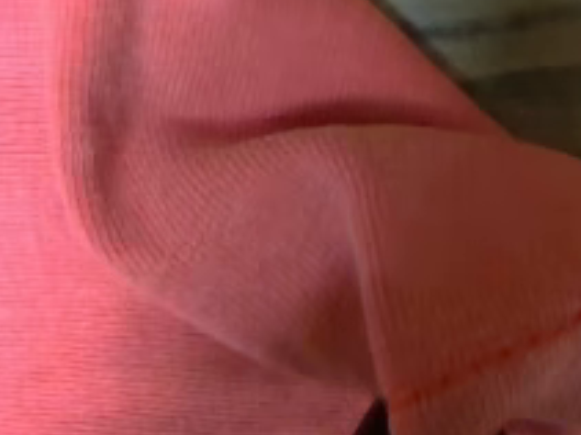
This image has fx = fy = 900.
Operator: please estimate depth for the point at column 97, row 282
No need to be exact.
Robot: 116 mm.
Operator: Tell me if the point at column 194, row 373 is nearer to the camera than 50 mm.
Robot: Nope.
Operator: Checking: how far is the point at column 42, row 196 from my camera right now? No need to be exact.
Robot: 114 mm.
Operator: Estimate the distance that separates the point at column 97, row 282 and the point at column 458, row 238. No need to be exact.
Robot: 46 mm.
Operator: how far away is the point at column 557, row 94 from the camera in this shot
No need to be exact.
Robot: 101 mm.
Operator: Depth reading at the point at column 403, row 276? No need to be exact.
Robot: 98 mm.
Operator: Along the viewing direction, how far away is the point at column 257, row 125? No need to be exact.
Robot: 107 mm.
